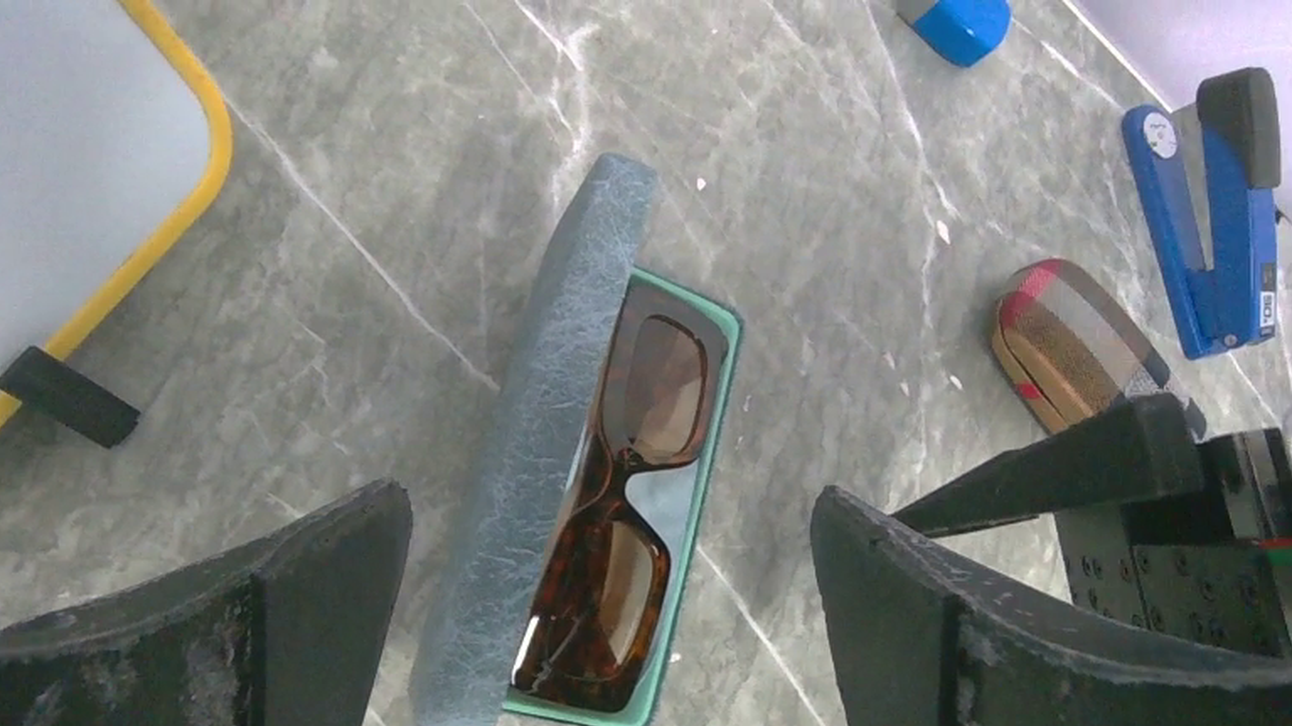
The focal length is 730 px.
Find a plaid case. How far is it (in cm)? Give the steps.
Location: (1077, 357)
Edges: (1033, 413), (1139, 332)
Size in pixels = √((1139 - 1033)² + (413 - 332)²) = 133 px
True size ≈ 6.1 cm
Depth = focal length × true size / size in pixels = 730 × 6.1 / 133 = 33.5 cm
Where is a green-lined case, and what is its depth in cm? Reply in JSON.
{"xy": [630, 720], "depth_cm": 24.3}
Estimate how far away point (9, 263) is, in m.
0.175
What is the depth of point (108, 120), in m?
0.182
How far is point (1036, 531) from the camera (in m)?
0.349
